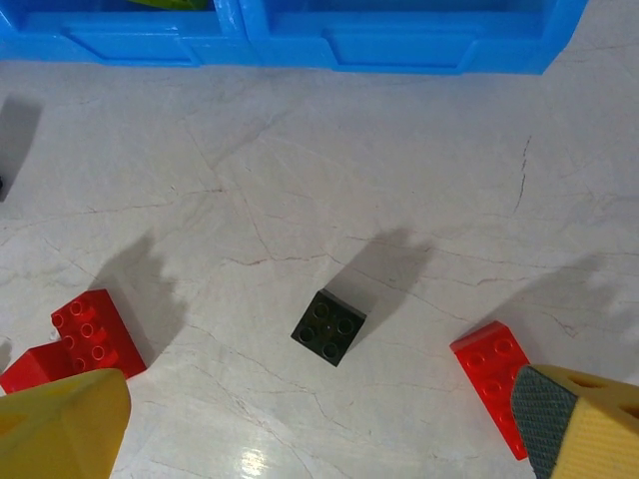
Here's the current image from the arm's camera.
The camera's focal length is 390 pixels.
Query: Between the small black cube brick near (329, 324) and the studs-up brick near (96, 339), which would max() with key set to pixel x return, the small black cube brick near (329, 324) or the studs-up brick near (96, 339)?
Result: the small black cube brick
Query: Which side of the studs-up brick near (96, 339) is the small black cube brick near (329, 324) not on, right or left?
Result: left
